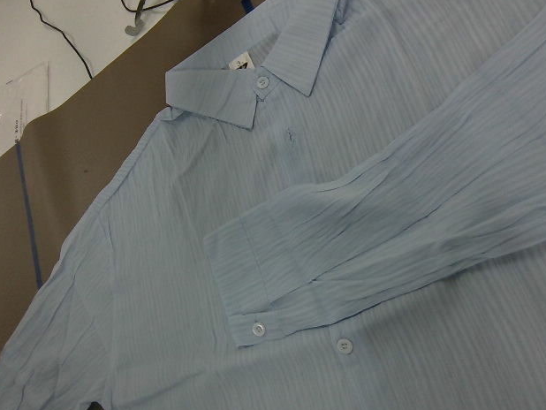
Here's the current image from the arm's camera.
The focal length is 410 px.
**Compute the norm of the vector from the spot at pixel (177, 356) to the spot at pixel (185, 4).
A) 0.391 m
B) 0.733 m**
A

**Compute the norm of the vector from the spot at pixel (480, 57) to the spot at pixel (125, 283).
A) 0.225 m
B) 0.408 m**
B

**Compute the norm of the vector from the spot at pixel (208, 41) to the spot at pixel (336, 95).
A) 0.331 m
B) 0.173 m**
B

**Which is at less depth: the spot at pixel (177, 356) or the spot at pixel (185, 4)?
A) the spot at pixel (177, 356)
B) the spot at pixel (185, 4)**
A

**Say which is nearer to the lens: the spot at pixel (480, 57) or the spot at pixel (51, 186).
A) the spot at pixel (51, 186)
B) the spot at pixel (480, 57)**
B

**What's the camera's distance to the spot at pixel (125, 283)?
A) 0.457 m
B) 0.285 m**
A

